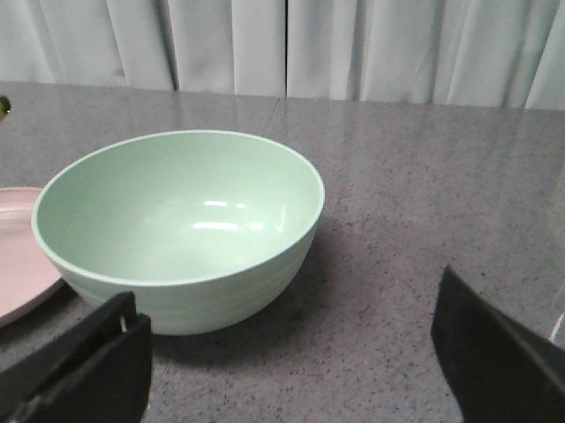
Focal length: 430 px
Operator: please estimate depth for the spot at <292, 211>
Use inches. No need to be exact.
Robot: Looks like 14 in.
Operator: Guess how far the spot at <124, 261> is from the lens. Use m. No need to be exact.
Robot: Close to 0.36 m.
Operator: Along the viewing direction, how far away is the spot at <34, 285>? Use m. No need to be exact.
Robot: It's roughly 0.36 m from the lens.
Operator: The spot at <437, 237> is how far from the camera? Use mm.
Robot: It's roughly 420 mm from the lens.
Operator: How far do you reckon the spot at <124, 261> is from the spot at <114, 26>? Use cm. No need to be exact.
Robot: Looks like 52 cm.
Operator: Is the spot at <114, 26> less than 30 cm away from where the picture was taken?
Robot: No.
